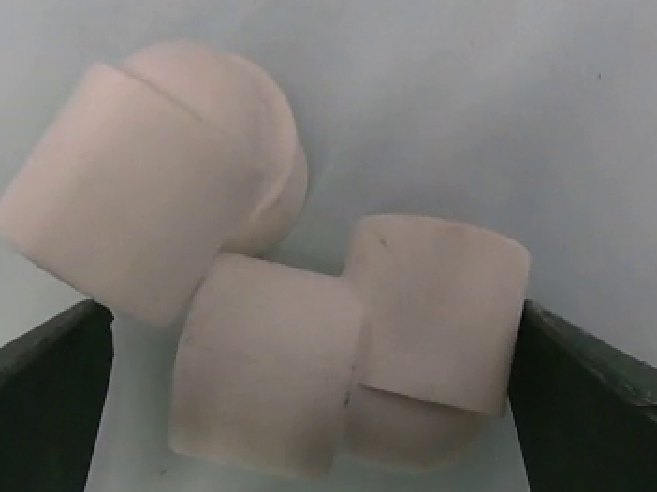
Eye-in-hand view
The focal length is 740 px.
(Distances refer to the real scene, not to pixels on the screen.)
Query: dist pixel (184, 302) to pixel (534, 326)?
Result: About 6.2 centimeters
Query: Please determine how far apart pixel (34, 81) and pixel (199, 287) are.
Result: About 7.4 centimeters
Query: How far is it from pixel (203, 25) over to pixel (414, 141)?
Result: About 5.5 centimeters
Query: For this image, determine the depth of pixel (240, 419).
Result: About 11.9 centimeters
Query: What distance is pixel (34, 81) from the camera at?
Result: About 16.4 centimeters
